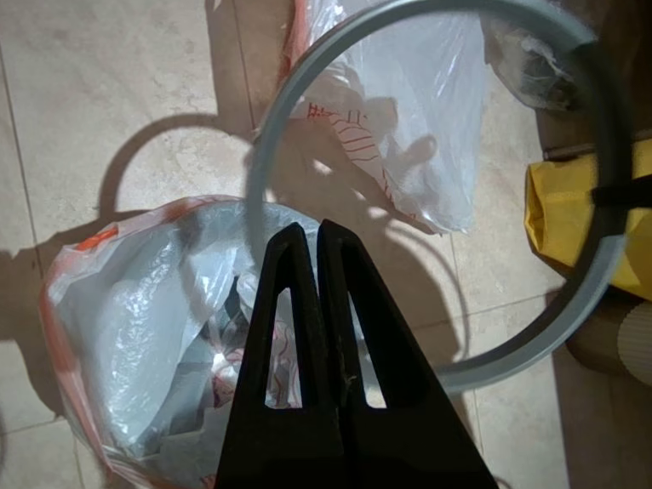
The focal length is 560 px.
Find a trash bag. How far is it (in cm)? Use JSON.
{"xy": [146, 302], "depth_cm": 46.2}
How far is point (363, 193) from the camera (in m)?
0.829
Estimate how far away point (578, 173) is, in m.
0.833
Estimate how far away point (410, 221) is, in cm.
86.3
